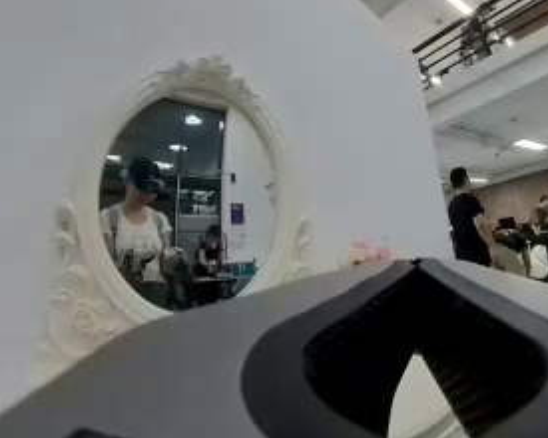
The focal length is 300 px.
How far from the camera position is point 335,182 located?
1019 millimetres

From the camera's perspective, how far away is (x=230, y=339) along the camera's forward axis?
0.078 meters

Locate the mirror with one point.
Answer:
(184, 192)

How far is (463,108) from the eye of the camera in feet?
9.688

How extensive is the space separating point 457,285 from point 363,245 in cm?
82.1

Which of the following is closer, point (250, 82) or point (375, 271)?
point (375, 271)

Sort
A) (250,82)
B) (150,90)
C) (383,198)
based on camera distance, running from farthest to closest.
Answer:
(383,198)
(250,82)
(150,90)

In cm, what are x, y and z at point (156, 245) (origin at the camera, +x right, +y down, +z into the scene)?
(-28.7, 7.3, 82.1)

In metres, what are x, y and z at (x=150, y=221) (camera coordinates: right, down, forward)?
(-0.304, 0.017, 0.819)

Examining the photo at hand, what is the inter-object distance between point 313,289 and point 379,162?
1.120 m

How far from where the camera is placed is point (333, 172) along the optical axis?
3.350 feet

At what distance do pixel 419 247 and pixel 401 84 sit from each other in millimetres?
788

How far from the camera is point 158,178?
0.833 metres

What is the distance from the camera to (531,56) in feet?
6.583

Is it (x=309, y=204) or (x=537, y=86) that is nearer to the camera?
(x=309, y=204)

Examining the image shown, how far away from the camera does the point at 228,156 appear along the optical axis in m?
0.914

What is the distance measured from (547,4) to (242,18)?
359.5cm

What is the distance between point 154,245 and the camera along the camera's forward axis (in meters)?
0.820
